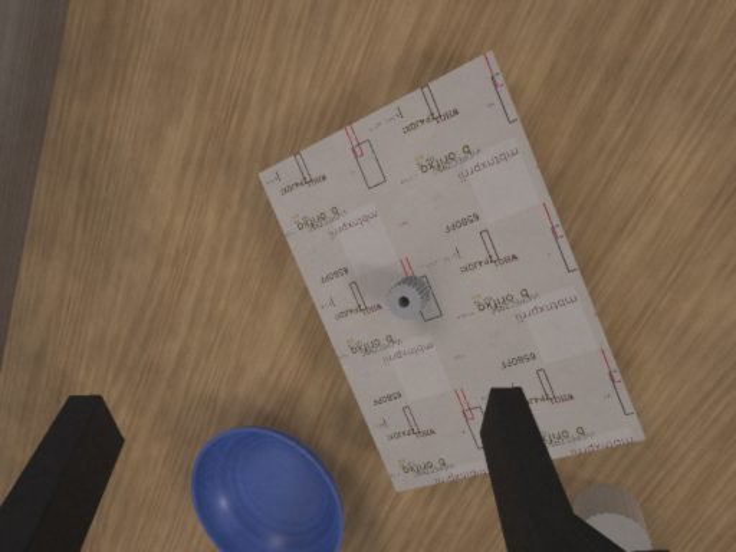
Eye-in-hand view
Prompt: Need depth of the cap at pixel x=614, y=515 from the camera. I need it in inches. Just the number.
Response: 11.8

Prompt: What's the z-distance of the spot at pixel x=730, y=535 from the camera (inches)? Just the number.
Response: 12.2

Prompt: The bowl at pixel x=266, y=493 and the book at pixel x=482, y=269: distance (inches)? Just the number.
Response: 10.5

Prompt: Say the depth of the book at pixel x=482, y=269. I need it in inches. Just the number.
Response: 11.5

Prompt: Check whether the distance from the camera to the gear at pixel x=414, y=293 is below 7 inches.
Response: No

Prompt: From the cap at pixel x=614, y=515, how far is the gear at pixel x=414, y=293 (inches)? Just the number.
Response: 7.1

